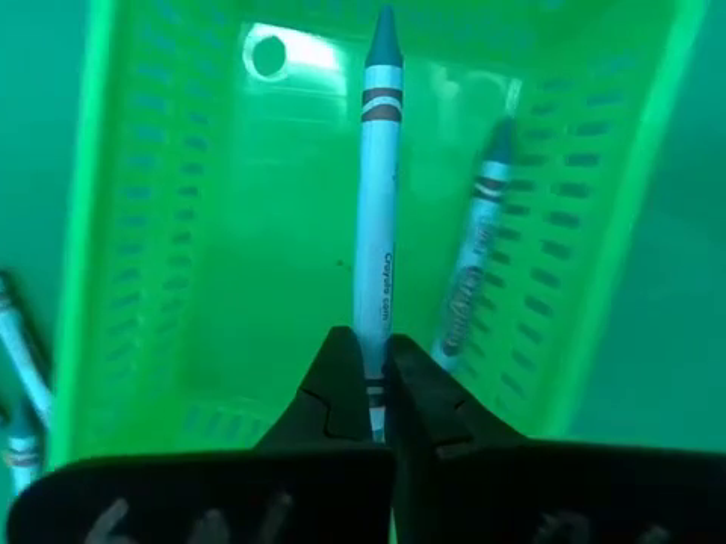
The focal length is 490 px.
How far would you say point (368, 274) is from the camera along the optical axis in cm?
9.9

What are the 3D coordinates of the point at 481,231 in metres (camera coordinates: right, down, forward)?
(0.034, -0.012, 0.147)

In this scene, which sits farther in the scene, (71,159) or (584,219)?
(71,159)

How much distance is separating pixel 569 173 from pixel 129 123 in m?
0.10

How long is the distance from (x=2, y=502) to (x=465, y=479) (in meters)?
0.20

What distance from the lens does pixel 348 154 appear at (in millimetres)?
149

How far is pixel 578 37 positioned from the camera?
0.12 metres

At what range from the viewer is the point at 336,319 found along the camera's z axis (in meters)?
0.16

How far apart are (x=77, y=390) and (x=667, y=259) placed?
0.17 metres

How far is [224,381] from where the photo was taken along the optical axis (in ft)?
0.54

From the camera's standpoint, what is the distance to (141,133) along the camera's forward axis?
108mm

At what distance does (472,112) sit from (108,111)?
99 mm

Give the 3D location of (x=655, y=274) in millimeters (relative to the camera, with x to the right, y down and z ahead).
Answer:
(90, 1, 159)

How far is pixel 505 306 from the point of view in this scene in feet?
0.45

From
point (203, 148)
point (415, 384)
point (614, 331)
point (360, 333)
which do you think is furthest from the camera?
point (614, 331)

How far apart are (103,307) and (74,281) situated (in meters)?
0.01

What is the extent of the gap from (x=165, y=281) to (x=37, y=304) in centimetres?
6.0

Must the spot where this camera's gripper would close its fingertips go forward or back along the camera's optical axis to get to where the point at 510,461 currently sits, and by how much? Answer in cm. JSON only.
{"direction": "back", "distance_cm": 6.3}

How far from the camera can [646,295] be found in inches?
6.31

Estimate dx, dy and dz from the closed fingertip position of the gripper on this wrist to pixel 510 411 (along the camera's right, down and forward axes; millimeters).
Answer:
(35, 15, 15)

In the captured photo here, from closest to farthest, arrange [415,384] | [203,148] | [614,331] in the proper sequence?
1. [415,384]
2. [203,148]
3. [614,331]

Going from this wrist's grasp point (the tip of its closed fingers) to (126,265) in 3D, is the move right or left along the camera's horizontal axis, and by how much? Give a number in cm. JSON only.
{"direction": "left", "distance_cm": 5.8}

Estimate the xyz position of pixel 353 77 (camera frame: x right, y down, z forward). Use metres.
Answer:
(-0.003, -0.057, 0.145)

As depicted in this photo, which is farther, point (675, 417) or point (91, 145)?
point (675, 417)

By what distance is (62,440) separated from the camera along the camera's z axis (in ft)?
0.35

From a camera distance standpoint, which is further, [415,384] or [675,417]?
[675,417]

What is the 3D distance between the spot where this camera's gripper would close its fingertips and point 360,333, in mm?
11
